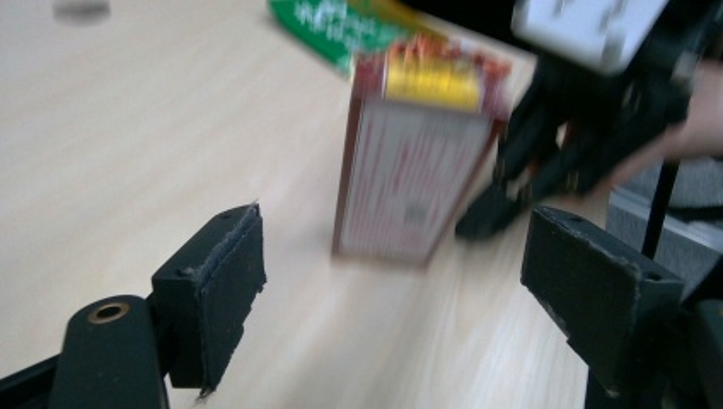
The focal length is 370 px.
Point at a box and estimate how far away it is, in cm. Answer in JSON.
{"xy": [428, 106], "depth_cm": 14.3}
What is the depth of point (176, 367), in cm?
6.7
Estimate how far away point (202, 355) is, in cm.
6.6
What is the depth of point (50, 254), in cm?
20.4
